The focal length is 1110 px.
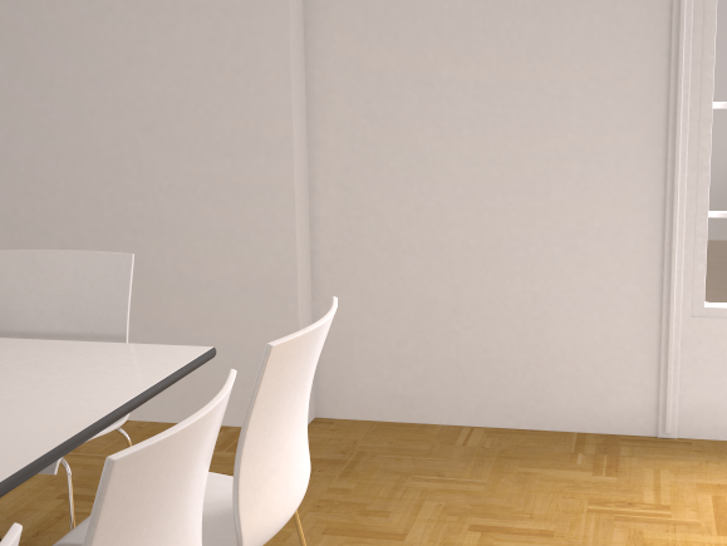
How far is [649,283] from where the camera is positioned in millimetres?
4303

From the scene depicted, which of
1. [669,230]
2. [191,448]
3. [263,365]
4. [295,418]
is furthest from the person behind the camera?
[669,230]

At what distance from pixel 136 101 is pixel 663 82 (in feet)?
6.77

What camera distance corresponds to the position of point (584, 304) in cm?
438

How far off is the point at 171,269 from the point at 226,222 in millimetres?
318

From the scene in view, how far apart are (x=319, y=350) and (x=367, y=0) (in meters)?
2.30

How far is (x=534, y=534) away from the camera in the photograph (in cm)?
349

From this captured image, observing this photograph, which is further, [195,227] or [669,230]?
[195,227]

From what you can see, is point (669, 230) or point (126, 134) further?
point (126, 134)

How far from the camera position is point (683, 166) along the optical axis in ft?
13.7

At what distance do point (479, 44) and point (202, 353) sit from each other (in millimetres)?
1964

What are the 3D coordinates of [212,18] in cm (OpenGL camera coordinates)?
(-59, 99, -436)

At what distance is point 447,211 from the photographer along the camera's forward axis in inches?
175

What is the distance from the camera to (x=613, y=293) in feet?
14.2

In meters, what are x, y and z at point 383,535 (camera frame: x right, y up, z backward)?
(0.06, -0.83, -3.51)

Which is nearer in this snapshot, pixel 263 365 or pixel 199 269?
pixel 263 365

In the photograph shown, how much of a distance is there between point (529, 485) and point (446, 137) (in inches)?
55.1

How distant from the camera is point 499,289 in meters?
4.45

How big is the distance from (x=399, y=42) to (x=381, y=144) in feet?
1.34

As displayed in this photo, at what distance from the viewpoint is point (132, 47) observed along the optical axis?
4.47m

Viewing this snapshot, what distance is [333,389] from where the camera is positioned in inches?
185

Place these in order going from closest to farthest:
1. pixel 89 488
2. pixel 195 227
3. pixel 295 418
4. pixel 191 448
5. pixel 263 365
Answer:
pixel 191 448 < pixel 263 365 < pixel 295 418 < pixel 89 488 < pixel 195 227

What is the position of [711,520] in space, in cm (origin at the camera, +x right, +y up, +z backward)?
(113, -80, -357)
